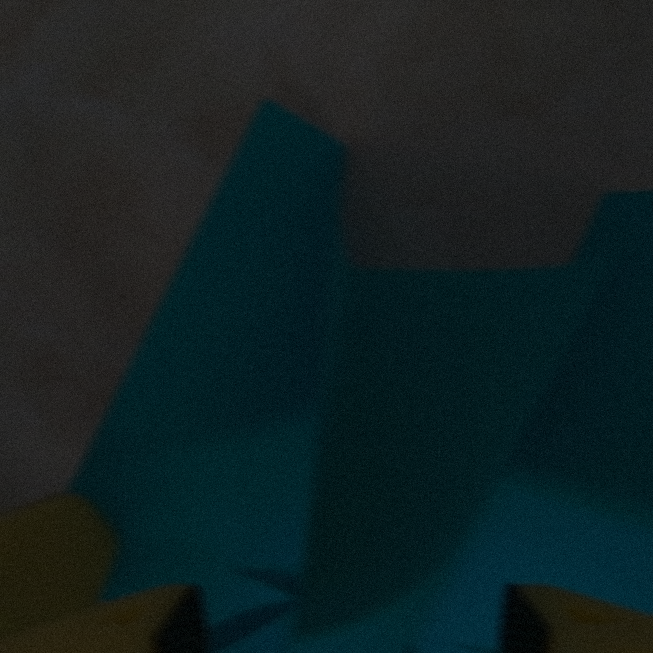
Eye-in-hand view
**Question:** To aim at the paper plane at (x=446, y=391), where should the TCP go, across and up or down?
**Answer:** 1.9 centimeters right, 1.6 centimeters up

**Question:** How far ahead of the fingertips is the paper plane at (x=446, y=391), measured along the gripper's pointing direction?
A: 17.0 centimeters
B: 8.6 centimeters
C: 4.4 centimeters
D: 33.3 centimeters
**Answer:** C

